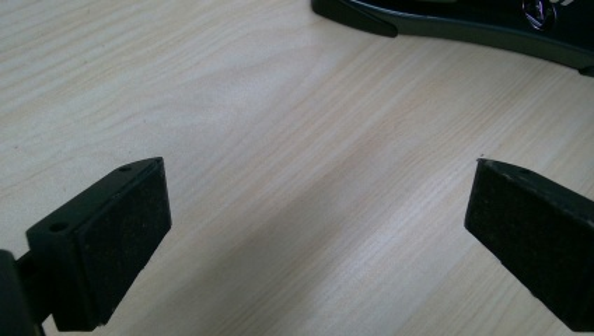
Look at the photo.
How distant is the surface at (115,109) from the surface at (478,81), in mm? 198
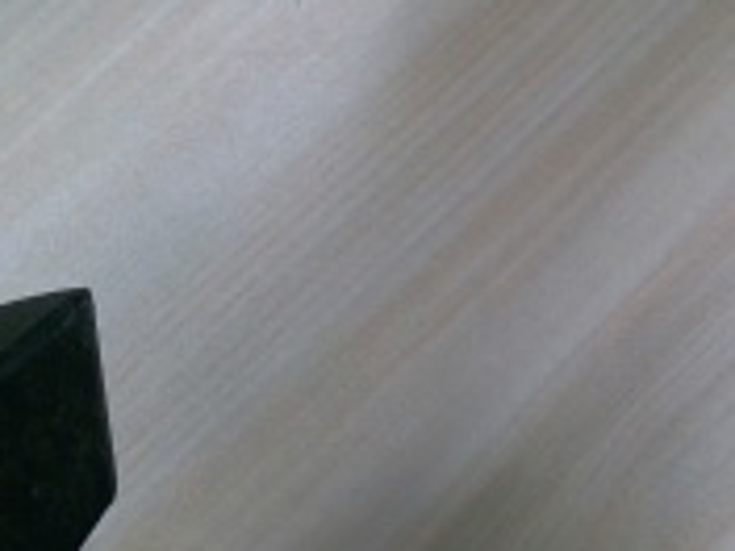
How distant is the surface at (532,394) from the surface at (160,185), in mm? 73
